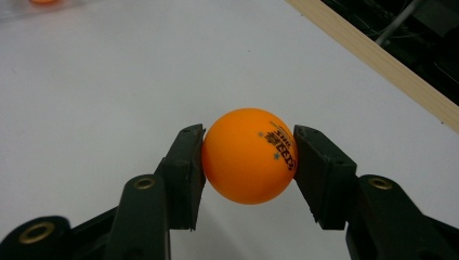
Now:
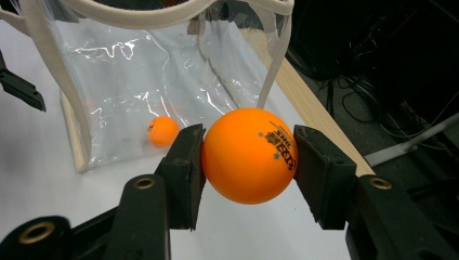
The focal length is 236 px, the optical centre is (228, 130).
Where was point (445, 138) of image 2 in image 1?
[414, 21]
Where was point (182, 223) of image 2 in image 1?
on the gripper
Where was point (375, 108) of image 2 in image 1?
[342, 14]
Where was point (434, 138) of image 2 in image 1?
[402, 26]
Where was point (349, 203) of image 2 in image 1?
on the gripper
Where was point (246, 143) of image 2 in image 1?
moved
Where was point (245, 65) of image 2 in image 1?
out of view
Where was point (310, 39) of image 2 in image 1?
out of view
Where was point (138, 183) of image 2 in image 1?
on the gripper
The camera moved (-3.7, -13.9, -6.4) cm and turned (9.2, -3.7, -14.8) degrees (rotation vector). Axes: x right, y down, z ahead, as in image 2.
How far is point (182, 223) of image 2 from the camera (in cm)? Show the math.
Match in image 1: it moves with the camera, so can't triangulate
Depth by eye: about 7.8 cm
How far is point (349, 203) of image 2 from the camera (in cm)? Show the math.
Match in image 1: it moves with the camera, so can't triangulate
Depth by eye: about 7.5 cm
